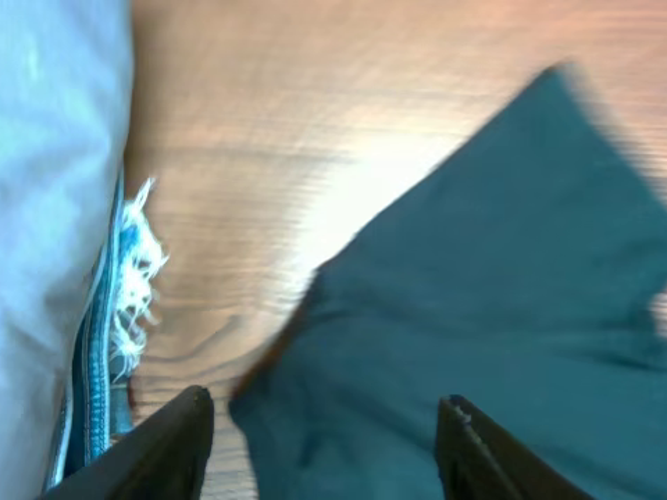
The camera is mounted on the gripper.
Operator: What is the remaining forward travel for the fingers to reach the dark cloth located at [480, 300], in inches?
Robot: around 5.4 inches
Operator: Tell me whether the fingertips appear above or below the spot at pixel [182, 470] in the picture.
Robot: above
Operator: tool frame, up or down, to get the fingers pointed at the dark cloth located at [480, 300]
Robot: down
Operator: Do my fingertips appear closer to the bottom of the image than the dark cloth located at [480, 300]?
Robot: yes
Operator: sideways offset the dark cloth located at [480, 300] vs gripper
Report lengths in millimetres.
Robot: 83 millimetres right
